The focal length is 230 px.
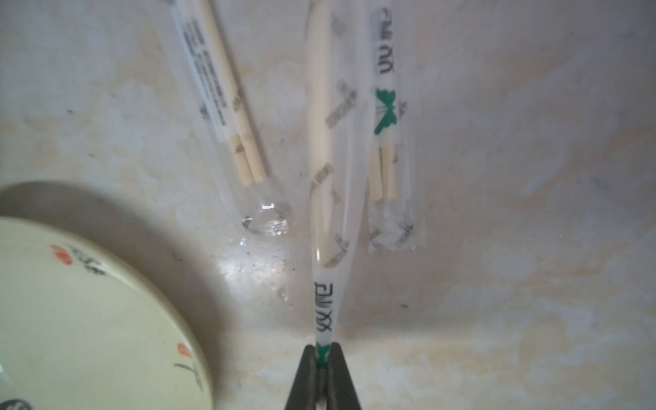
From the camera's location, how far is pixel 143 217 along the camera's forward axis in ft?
0.328

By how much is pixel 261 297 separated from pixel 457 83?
0.111 meters

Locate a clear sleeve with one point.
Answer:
(328,304)

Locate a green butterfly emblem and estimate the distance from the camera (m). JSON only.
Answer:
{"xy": [385, 111], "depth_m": 0.081}

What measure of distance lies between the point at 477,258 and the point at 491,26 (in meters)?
0.076

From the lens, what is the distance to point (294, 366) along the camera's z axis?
116mm

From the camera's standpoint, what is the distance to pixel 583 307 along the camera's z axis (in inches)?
3.82

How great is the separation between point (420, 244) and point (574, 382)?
0.100 metres

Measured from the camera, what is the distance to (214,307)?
110 millimetres

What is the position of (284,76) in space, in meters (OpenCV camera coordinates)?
(-0.014, -0.047, 0.081)

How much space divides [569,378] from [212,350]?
172 mm

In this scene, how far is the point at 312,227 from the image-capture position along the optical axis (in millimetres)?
92

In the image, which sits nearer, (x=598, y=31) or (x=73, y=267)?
(x=598, y=31)

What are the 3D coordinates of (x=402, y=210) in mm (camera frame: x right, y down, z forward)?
(31, -2, 91)

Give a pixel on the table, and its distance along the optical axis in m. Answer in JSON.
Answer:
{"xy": [532, 248], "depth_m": 0.092}

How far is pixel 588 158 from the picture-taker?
0.268 ft

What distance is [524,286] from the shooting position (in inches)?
3.80

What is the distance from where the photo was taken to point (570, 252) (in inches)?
3.59

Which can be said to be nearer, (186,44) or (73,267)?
(186,44)
